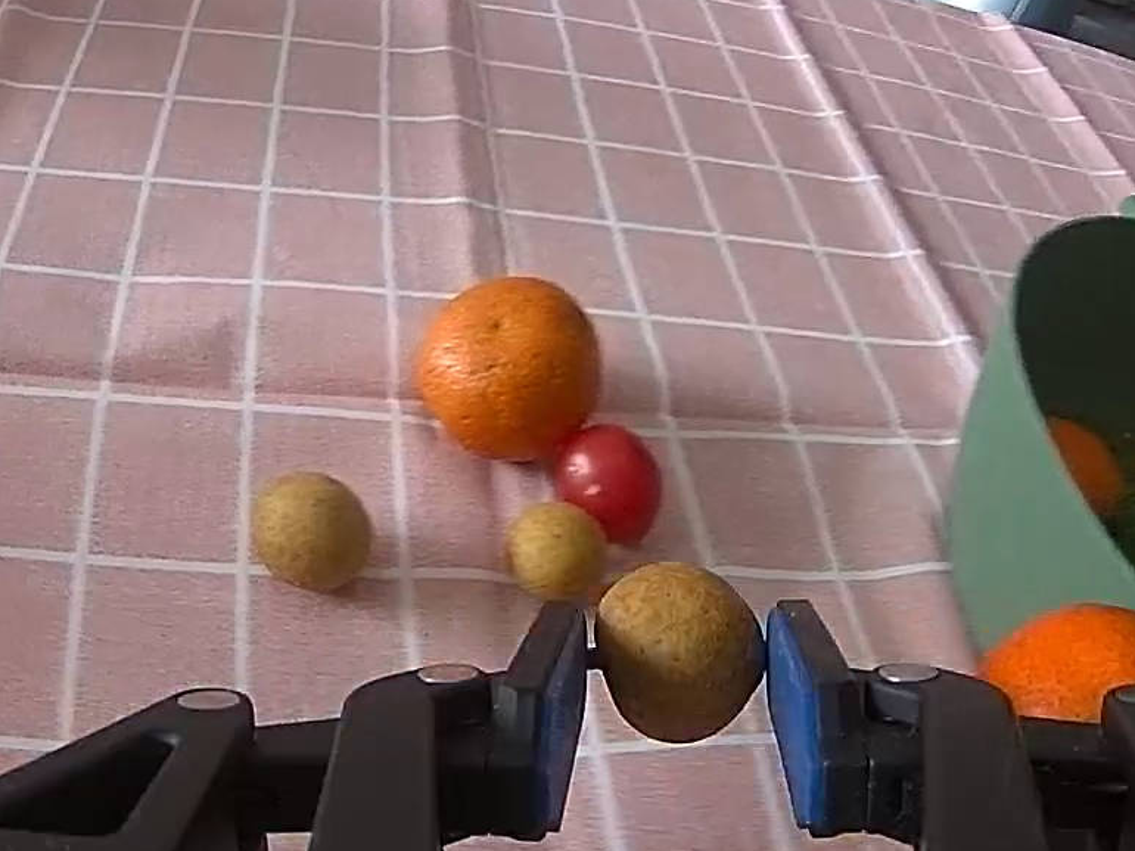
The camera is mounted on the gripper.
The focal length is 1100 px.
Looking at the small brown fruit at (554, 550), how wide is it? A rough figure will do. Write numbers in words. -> two centimetres
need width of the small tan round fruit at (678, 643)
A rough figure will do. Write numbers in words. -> two centimetres
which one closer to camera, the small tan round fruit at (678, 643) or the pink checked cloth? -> the small tan round fruit
